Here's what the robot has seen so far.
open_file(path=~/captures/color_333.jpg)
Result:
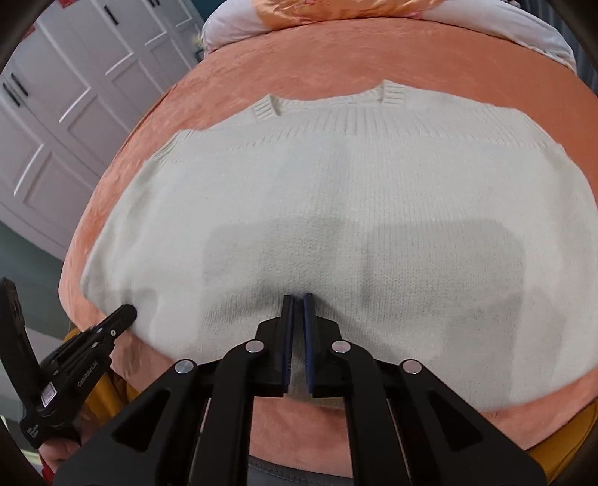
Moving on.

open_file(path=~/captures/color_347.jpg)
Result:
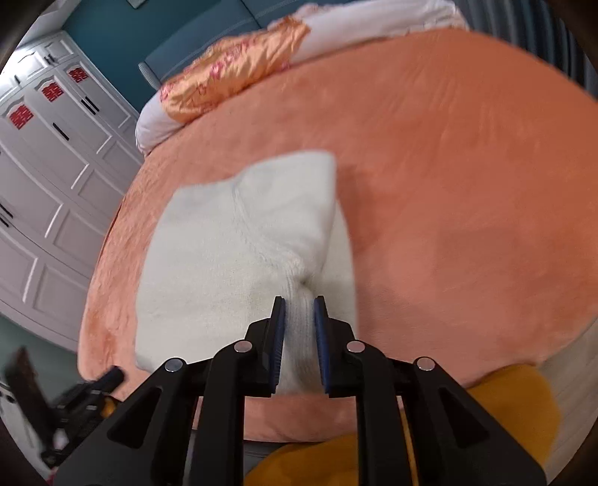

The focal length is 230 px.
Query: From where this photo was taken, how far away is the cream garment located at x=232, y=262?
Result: From the lens, the cream garment located at x=232, y=262 is about 17.8 centimeters away.
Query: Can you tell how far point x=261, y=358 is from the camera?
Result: Seen from the camera, point x=261, y=358 lies at a depth of 7.6 centimeters.
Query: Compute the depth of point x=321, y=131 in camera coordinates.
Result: Relative to the camera, point x=321, y=131 sits at a depth of 34.6 centimeters.
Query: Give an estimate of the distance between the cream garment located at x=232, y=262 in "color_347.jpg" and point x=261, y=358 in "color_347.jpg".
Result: The direct distance between the cream garment located at x=232, y=262 in "color_347.jpg" and point x=261, y=358 in "color_347.jpg" works out to 11.3 centimeters.
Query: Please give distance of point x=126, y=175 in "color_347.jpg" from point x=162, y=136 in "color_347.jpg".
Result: The straight-line distance between point x=126, y=175 in "color_347.jpg" and point x=162, y=136 in "color_347.jpg" is 85.5 centimeters.
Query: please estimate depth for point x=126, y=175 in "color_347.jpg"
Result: Point x=126, y=175 in "color_347.jpg" sits 141.7 centimeters from the camera.
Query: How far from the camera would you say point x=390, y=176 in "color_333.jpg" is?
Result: The distance between the lens and point x=390, y=176 in "color_333.jpg" is 13.5 centimeters.
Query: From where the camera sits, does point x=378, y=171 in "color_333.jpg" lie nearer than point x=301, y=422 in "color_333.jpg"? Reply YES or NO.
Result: NO.
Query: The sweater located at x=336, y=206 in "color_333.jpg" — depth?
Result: The sweater located at x=336, y=206 in "color_333.jpg" sits 13.3 centimeters from the camera.
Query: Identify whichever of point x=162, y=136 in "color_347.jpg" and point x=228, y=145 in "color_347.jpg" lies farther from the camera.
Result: Seen from the camera, of point x=162, y=136 in "color_347.jpg" and point x=228, y=145 in "color_347.jpg" the further one is point x=162, y=136 in "color_347.jpg".
